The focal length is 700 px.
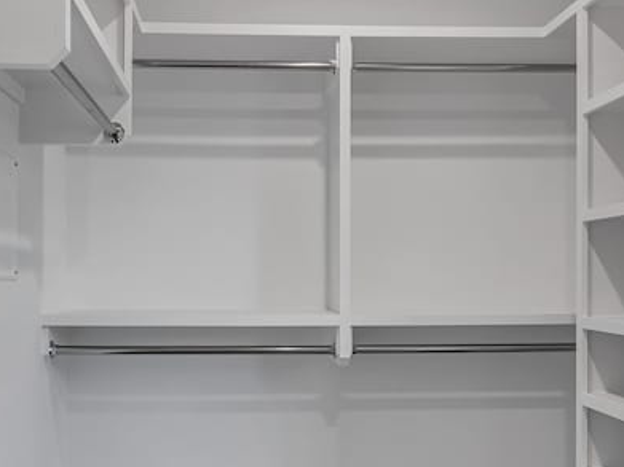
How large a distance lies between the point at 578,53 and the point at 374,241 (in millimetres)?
888

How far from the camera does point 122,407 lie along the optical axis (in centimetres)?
240

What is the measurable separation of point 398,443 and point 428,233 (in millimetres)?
760

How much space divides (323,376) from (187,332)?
51cm

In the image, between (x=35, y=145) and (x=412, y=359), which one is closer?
(x=35, y=145)

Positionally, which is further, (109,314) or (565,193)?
(565,193)

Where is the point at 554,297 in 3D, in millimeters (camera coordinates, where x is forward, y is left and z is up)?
(2579, -866, -231)

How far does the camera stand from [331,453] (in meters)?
2.47

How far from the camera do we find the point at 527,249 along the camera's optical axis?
2578 mm

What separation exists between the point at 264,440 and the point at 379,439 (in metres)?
0.41

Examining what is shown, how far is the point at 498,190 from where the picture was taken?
2.58 metres

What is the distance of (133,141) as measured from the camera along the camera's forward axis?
244 centimetres

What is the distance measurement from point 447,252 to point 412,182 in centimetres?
28

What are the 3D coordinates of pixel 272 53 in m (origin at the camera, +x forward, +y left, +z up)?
(2.31, 0.13, 0.58)

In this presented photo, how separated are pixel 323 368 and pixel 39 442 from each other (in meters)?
0.98

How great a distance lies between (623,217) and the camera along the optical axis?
75.9 inches

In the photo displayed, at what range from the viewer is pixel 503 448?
254cm

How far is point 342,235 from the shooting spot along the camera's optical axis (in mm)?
2158

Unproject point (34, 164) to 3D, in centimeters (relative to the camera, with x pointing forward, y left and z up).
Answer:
(209, 84, 21)

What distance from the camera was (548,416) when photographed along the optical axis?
257 cm
